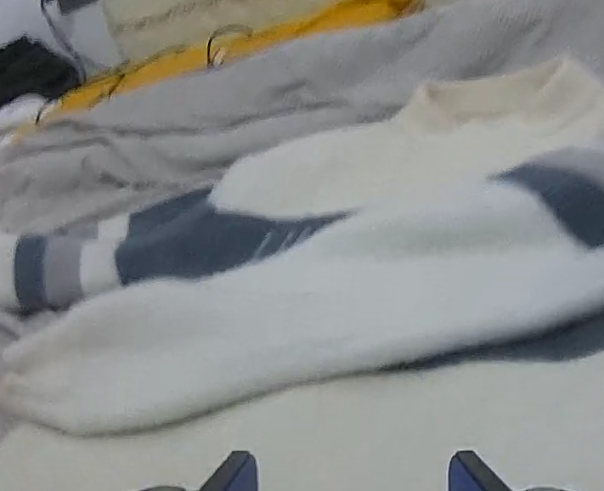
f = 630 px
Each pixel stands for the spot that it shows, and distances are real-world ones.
**Distance of the point at <352, 79> relative to the point at <272, 411>?**
About 43.2 centimeters.

**I'm wondering how far the point at <368, 108> is from the point at <46, 36>.**
Roughly 110.4 centimeters in a straight line.

**What depth does the camera see the point at <545, 199> at?**
The depth is 32.2 centimeters.

**Tell me if the point at <352, 79> is farther away than the point at <46, 36>. True or false?**
false

**please estimate depth for the point at <233, 234>**
The depth is 43.0 centimeters.

**Say how far the point at <240, 177> is from the point at <545, 199>.**
I'd say 27.2 centimeters.

**Which of the two, the point at <240, 177> or the point at <272, 411>, is further from the camera?**
the point at <240, 177>

**Are the camera and the point at <368, 108> more than 100 centimeters apart? True or false?**
false

